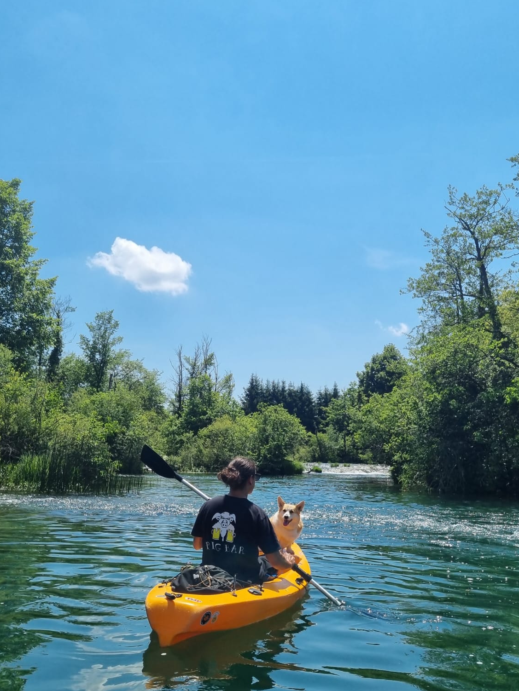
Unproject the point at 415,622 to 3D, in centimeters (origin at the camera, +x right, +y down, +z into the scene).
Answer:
(144, 257, 491)

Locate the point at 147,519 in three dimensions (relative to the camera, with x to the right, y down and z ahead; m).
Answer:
(-2.48, 3.85, 11.82)

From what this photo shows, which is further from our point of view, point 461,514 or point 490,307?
point 490,307

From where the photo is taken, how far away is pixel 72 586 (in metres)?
5.75

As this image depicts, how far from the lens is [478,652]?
4.14m

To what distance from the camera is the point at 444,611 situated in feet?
17.4

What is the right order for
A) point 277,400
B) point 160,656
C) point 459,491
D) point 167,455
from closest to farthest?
point 160,656 < point 459,491 < point 167,455 < point 277,400

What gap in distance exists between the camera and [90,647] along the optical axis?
12.9 feet

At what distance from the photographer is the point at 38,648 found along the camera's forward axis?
3865 mm

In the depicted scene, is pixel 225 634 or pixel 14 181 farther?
pixel 14 181

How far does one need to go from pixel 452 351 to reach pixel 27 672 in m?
20.2

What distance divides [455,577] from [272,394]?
6806 centimetres

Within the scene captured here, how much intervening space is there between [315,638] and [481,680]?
1363 mm

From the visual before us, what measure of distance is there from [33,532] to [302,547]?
458 centimetres

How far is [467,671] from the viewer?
147 inches

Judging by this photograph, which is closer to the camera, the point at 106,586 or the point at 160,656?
the point at 160,656

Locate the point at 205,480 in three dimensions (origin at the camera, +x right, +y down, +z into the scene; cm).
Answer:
(-274, 682, 2690)

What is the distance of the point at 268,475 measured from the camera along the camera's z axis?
35047 millimetres

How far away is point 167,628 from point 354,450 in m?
46.3

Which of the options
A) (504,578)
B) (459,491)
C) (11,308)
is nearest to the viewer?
(504,578)

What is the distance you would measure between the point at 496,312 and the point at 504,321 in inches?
23.6

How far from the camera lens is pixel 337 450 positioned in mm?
48905

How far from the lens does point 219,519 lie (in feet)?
15.8
